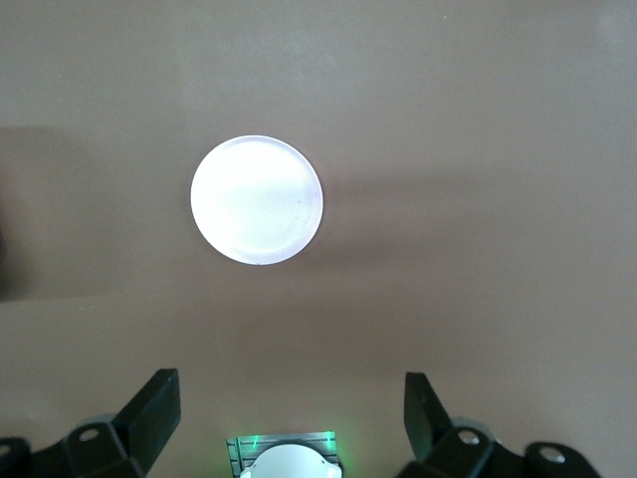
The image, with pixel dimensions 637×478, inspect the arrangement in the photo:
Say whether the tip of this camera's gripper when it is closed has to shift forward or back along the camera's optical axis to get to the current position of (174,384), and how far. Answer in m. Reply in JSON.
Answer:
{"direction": "back", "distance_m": 0.018}

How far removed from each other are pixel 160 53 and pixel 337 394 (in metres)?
0.585

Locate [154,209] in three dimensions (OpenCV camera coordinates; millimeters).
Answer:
(-243, -46, 562)

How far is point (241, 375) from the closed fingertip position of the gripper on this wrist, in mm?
529

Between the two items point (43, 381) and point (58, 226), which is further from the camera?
point (43, 381)

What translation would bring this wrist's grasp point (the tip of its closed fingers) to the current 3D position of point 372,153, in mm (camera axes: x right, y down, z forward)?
(83, -181, 373)

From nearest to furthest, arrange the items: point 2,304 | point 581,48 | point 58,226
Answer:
point 581,48
point 58,226
point 2,304

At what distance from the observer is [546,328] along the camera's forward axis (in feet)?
2.041

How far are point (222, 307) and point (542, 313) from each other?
512 millimetres

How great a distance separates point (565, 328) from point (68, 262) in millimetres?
796

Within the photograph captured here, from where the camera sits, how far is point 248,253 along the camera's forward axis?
0.572 meters

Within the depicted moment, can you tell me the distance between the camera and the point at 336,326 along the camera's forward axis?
620 mm

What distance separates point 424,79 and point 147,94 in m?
0.370

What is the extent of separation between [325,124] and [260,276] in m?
0.245

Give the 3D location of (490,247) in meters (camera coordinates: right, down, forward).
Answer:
(0.256, 0.010, 0.580)

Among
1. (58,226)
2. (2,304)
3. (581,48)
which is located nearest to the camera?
(581,48)

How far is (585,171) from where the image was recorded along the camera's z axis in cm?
54.5

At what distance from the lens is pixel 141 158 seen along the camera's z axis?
53.9 cm

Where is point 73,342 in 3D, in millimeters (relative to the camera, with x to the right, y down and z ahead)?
(-409, 167, 631)

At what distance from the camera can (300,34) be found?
0.491 m

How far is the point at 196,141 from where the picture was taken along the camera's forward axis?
1.747 ft

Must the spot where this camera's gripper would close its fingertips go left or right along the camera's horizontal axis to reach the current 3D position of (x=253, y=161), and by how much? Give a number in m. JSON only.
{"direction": "left", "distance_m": 0.083}

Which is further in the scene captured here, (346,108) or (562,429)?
(562,429)

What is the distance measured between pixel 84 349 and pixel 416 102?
64.9 centimetres

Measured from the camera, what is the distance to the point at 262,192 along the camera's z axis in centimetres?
55.0

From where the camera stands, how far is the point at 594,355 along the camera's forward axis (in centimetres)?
63.7

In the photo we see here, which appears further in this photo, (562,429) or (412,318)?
(562,429)
